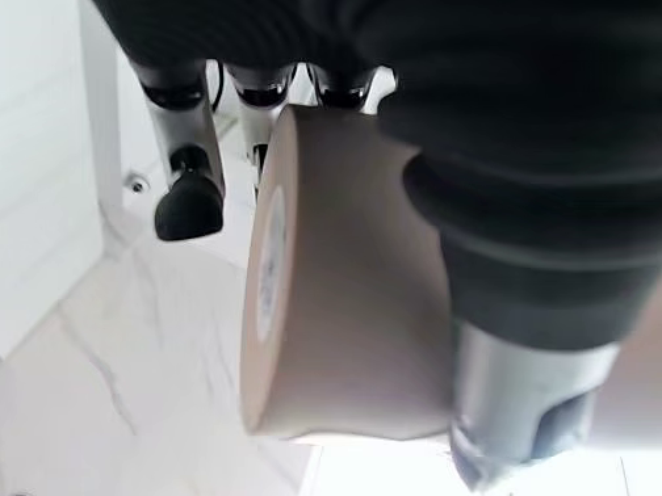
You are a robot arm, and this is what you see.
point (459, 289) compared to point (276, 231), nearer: Point (459, 289).
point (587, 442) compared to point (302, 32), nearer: Point (302, 32).
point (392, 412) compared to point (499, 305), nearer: Point (499, 305).
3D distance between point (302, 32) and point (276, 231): 4.2 cm.
